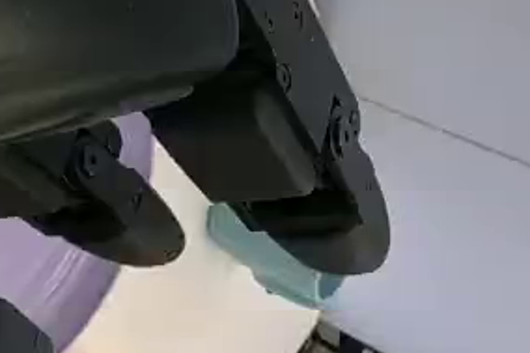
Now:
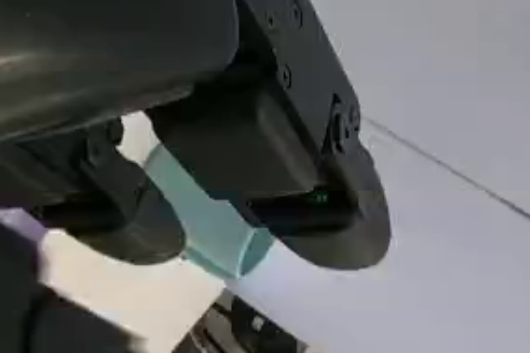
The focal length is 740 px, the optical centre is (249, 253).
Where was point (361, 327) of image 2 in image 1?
[462, 342]
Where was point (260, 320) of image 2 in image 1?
[369, 351]
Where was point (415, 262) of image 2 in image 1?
[506, 265]
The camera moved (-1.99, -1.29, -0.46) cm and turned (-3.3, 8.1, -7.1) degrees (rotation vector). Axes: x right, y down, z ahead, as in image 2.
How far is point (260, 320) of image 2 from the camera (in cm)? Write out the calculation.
Same point in image 1: (369, 351)
Lens distortion: small
Corrected for the turn = (369, 351) rotated by (3.3, -8.1, 7.1) degrees = (253, 314)
Disparity in x = 253 − 260 = -7 px, too small to triangulate
Estimated depth ≈ 239.3 cm
